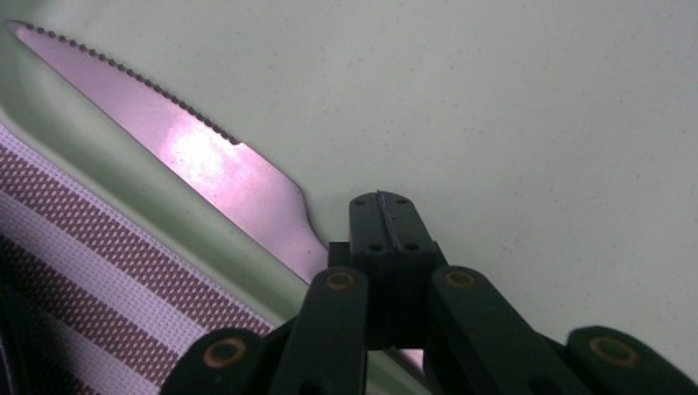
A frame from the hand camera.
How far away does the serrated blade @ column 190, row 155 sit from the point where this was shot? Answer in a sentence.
The estimated depth of the serrated blade @ column 190, row 155 from the camera is 11.4 cm.
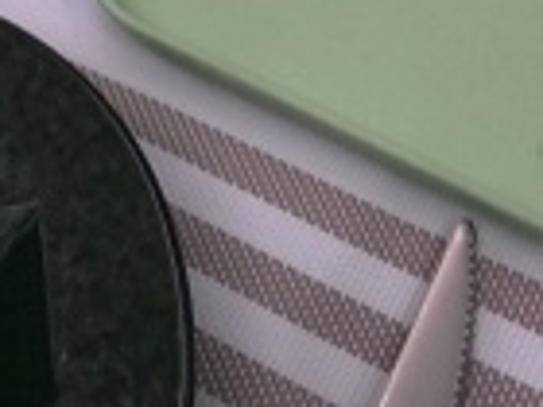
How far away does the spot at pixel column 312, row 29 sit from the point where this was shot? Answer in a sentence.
The estimated depth of the spot at pixel column 312, row 29 from the camera is 22.1 cm.
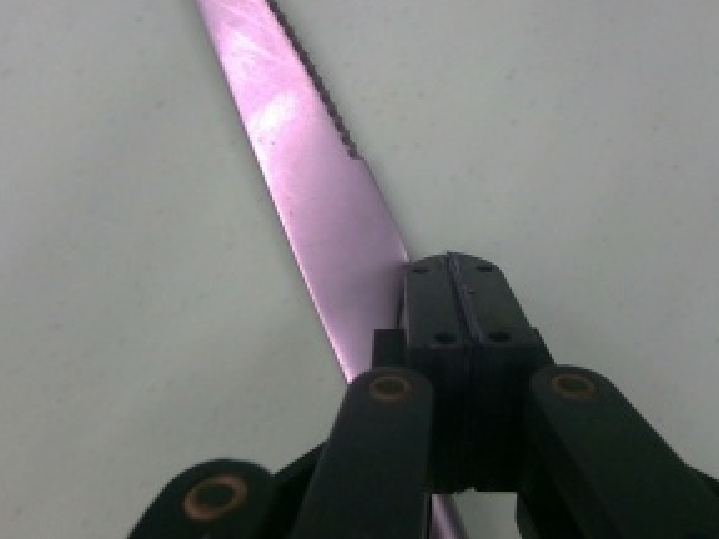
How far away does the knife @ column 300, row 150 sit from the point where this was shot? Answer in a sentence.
The estimated depth of the knife @ column 300, row 150 from the camera is 11.7 cm.
